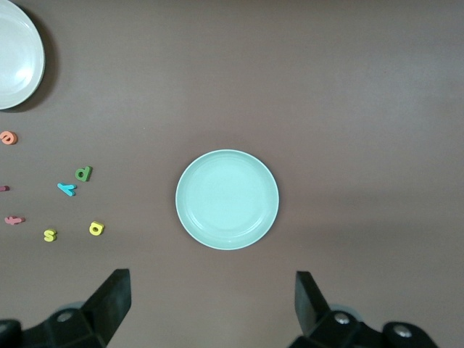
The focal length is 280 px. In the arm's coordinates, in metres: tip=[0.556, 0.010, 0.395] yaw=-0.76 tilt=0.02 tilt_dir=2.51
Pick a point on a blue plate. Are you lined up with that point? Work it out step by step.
Blue plate: at (228, 192)
Going straight down, the gripper lands at: (229, 181)
Error right in the image ≈ -0.003 m
Error up in the image ≈ -0.021 m
Image right, in the arm's axes = (cos(yaw), sin(yaw)) = (cos(-0.76), sin(-0.76)) = (0.725, -0.689)
Image up, in the arm's axes = (-sin(yaw), cos(yaw)) = (0.689, 0.725)
Move = error right × image right + error up × image up = -0.003 × (0.725, -0.689) + (-0.021) × (0.689, 0.725) = (-0.017, -0.013) m
New position = tip + move = (0.556, 0.010) + (-0.017, -0.013) = (0.539, -0.003) m
Length of the move = √((-0.017)² + (-0.013)²) = 0.021 m
Lined up (within 0.02 m)? 0.021 ≥ 0.02, so no
